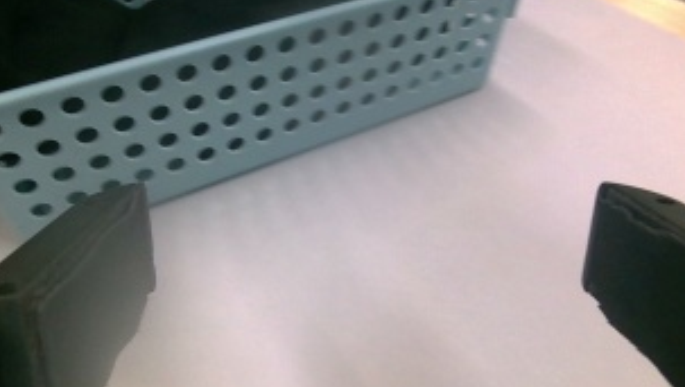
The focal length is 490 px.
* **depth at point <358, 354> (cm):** 19.5
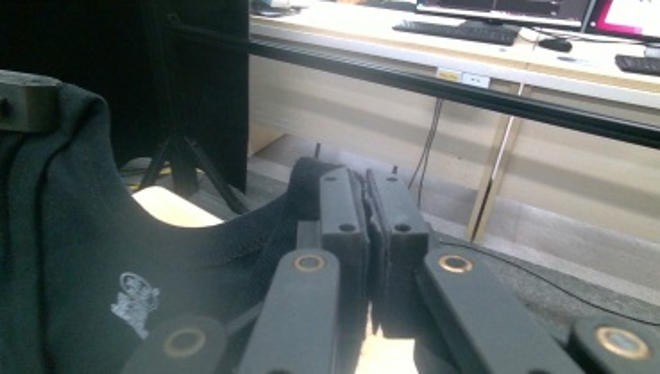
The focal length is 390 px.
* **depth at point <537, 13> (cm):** 138.2
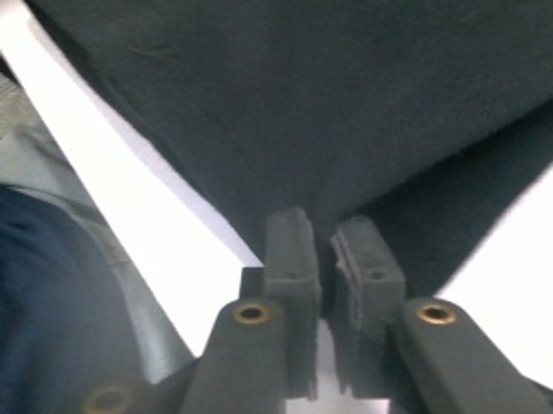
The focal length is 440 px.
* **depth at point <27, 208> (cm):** 25.7
